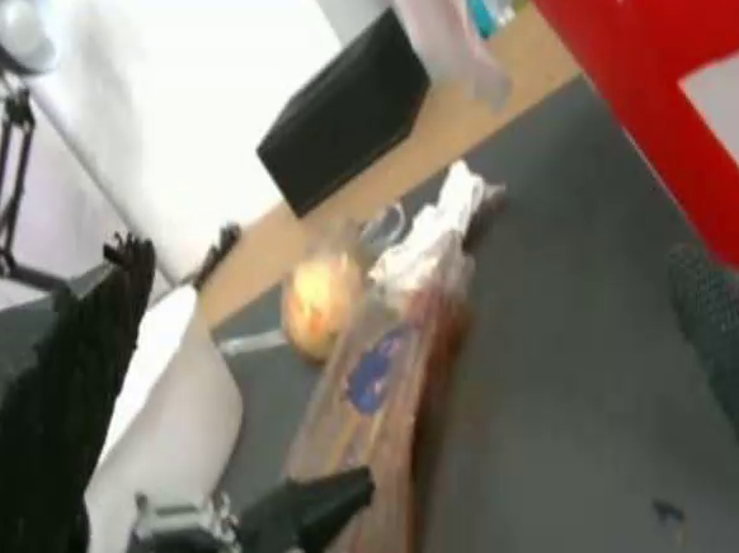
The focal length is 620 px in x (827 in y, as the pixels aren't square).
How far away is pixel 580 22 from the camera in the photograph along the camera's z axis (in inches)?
6.79

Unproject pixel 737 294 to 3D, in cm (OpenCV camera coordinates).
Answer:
(6.0, 0.2, 10.1)

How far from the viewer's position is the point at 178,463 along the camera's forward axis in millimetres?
472

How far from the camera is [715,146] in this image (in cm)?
15.5

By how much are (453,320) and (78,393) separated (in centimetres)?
32.2

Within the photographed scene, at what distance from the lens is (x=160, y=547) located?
0.277 metres

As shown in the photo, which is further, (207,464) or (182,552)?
(207,464)

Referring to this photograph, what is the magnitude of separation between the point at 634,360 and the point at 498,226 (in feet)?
0.558

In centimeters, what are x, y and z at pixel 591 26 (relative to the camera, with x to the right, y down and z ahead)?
(6.1, -5.2, 17.0)

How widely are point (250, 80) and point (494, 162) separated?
526mm

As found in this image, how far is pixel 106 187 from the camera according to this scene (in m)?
1.131

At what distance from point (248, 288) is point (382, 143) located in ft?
0.758

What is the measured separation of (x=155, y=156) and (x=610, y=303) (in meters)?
0.908

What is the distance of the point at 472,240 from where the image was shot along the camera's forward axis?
1.521 feet

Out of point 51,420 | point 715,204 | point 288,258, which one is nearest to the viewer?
point 51,420

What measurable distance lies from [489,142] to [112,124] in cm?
75.9

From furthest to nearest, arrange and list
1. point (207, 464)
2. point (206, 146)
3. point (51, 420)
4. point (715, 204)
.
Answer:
point (206, 146), point (207, 464), point (715, 204), point (51, 420)

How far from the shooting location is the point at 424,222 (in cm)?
46.1

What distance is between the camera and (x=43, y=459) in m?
0.088

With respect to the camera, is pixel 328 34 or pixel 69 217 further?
pixel 69 217

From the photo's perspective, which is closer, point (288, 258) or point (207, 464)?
point (207, 464)

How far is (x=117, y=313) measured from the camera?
0.363ft

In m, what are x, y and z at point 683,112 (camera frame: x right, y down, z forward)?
(0.081, -0.032, 0.158)
